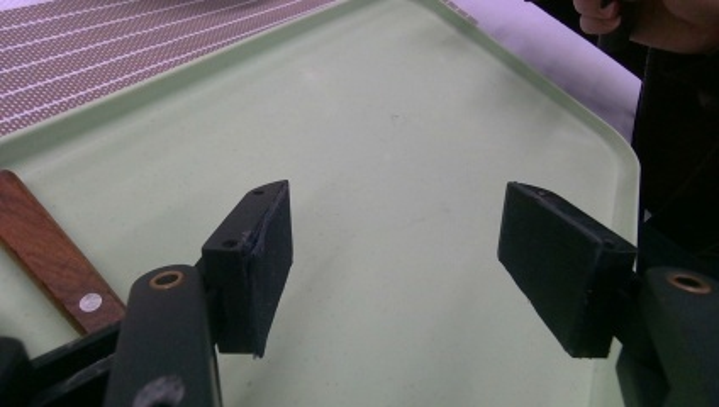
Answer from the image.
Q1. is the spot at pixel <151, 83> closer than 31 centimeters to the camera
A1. Yes.

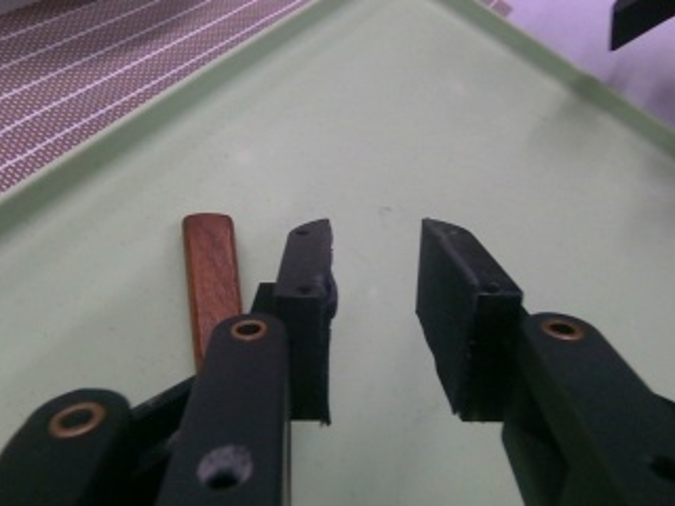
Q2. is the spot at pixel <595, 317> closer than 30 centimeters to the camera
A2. Yes.

